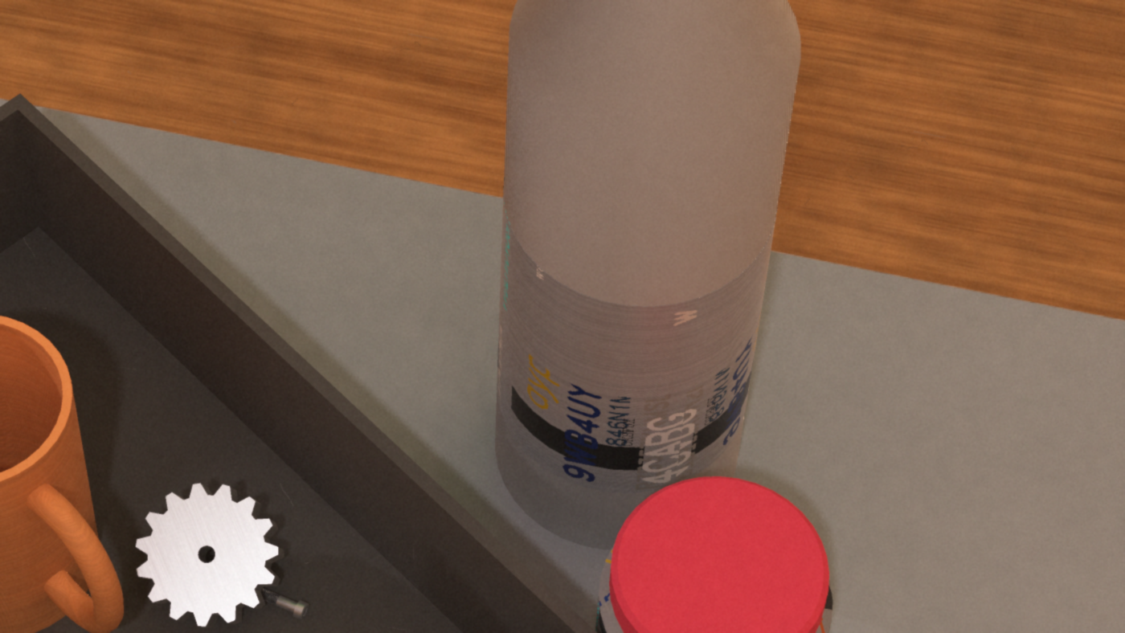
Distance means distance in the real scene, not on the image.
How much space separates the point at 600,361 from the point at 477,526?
7.0 cm

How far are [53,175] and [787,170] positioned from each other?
1190 mm

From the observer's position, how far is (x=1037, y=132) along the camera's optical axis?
2.305 meters

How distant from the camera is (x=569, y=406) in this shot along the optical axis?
3.450 ft

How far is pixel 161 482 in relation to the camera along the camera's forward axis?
1128 mm

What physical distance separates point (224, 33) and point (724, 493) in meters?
1.364

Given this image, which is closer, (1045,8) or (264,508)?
(264,508)

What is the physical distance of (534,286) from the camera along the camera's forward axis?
101.2cm

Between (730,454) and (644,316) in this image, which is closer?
(644,316)

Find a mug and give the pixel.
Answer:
(47, 497)

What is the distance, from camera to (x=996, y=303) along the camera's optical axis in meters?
1.187

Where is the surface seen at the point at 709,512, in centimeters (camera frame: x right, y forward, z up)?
(4.7, 102.2, -6.3)

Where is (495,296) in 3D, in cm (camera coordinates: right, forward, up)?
(-2.5, 118.1, 0.8)

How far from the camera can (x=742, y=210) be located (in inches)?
38.13

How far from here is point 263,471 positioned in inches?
44.55

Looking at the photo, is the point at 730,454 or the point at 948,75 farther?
the point at 948,75

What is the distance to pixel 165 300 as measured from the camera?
3.702ft

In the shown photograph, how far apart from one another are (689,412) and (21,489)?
8.65 inches
